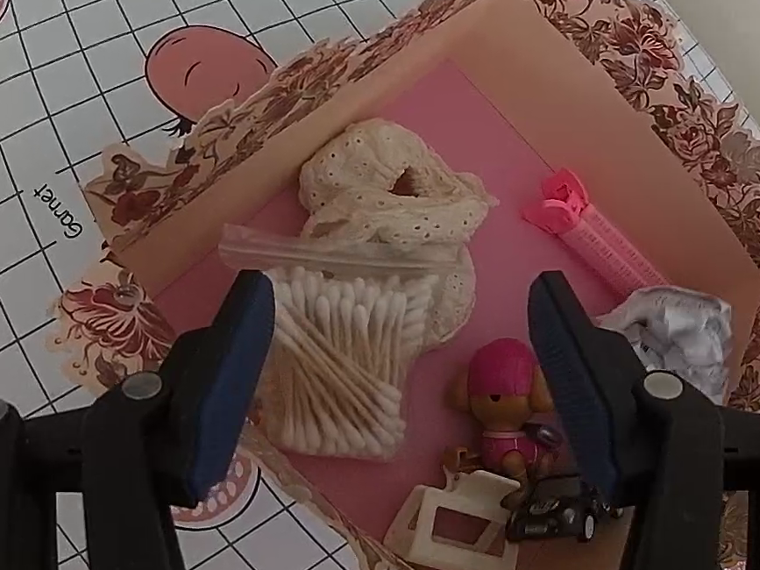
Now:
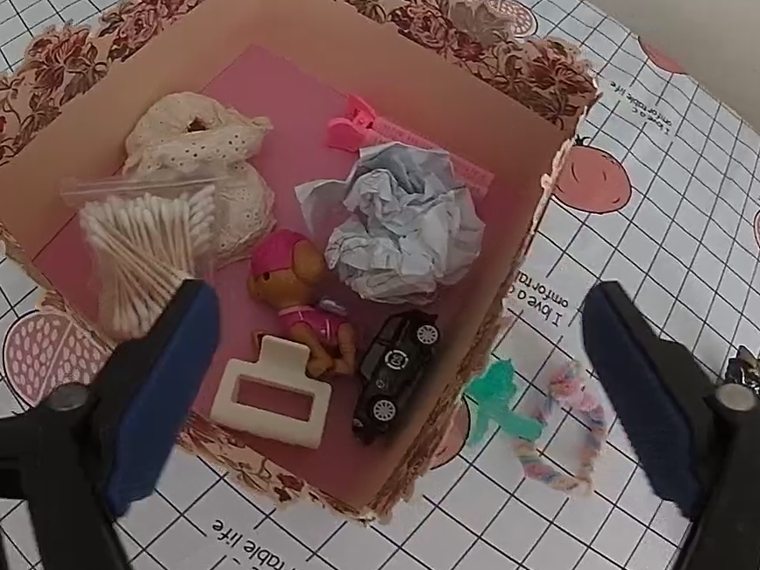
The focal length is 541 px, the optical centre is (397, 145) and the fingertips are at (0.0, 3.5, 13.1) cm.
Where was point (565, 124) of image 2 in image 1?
out of view
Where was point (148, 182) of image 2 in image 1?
[349, 255]
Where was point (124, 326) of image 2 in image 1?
[299, 443]
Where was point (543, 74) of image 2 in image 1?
out of view
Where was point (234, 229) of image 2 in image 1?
[441, 326]
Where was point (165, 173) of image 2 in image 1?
[377, 248]
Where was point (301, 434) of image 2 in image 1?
[492, 569]
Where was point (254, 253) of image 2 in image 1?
[461, 356]
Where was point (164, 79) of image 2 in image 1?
[367, 98]
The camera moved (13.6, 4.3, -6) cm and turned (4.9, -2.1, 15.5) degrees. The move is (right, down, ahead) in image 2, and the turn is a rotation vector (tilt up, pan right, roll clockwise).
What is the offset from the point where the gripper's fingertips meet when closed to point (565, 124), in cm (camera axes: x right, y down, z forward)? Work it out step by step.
Match in image 1: out of view, so can't triangulate
Depth ≈ 28.9 cm
Right of the camera ≈ 9.3 cm
Down from the camera ≈ -1.2 cm
Offset = (right, down, depth) − fingertips = (9.3, -1.2, 28.9) − (0.0, 3.5, 13.1) = (9.3, -4.7, 15.8) cm
Between the fingers? no
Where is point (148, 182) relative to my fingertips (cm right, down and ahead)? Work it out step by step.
Match in image 1: (349, 255)
Lens distortion: too large to triangulate
Depth ≈ 26.1 cm
Right of the camera ≈ -13.0 cm
Down from the camera ≈ 2.0 cm
Offset = (right, down, depth) − fingertips = (-13.0, 2.0, 26.1) − (0.0, 3.5, 13.1) = (-13.0, -1.5, 13.0) cm
Between the fingers? no
